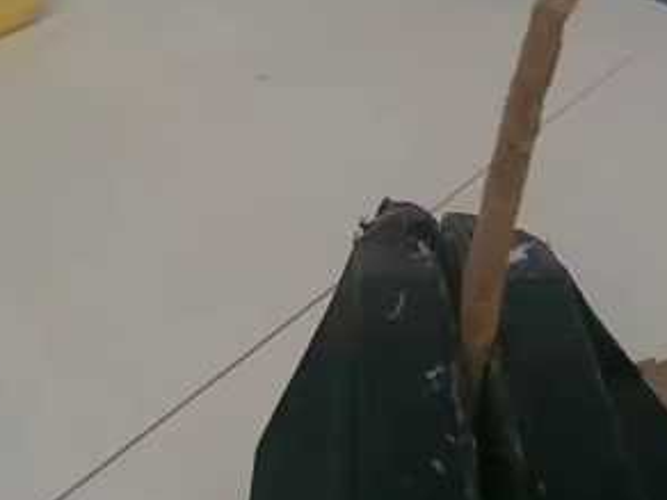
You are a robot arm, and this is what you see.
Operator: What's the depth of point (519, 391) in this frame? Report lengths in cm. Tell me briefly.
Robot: Point (519, 391) is at a depth of 6.4 cm.
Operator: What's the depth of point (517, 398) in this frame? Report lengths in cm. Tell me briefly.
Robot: Point (517, 398) is at a depth of 6.3 cm.
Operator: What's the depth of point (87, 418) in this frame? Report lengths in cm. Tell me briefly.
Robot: Point (87, 418) is at a depth of 33.8 cm.
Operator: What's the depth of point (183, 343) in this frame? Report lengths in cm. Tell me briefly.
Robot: Point (183, 343) is at a depth of 36.8 cm.
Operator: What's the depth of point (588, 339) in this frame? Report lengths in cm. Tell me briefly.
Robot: Point (588, 339) is at a depth of 6.8 cm.
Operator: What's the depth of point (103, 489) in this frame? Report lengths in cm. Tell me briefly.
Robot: Point (103, 489) is at a depth of 31.6 cm.
